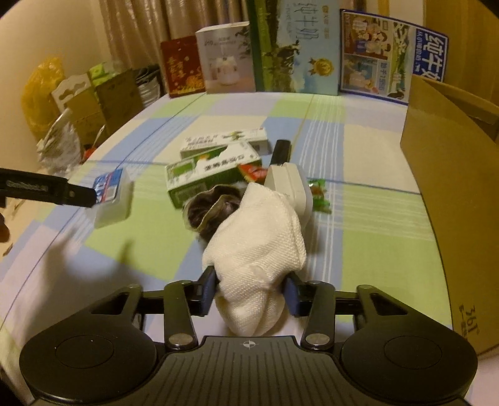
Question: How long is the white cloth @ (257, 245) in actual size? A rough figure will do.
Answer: 0.08 m

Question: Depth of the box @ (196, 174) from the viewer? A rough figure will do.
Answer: 0.26 m

